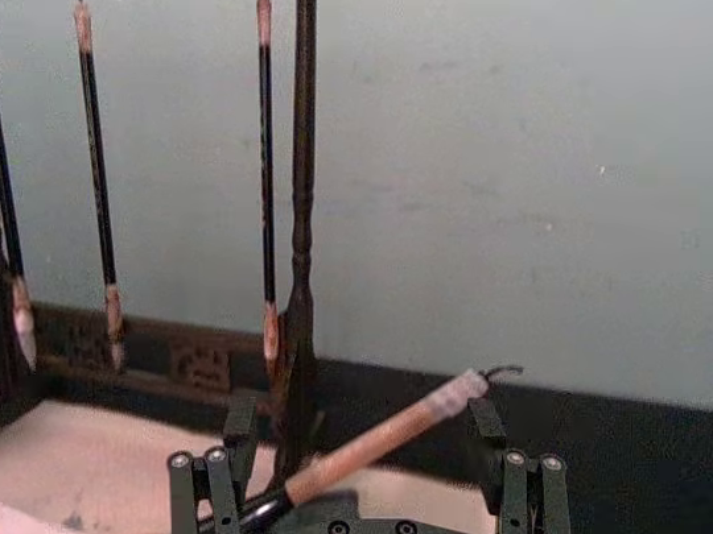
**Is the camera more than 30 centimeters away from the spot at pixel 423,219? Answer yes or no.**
Yes

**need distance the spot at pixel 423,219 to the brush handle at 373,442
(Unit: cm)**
~26.4 centimeters

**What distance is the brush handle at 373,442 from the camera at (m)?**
~0.261 meters

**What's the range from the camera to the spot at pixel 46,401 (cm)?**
~45.2 centimeters

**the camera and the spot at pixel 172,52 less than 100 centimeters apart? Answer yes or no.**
Yes

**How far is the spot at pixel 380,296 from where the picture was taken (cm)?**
~51.8 centimeters

